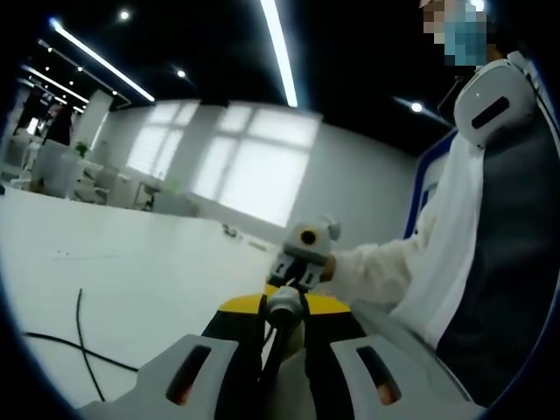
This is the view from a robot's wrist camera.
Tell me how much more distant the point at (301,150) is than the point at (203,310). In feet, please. The gap is 6.8 ft.
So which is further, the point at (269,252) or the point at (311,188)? It would be the point at (311,188).
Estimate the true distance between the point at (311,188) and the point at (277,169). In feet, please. About 1.7 ft apart.
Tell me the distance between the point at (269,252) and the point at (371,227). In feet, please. Around 5.0 ft, point to point.
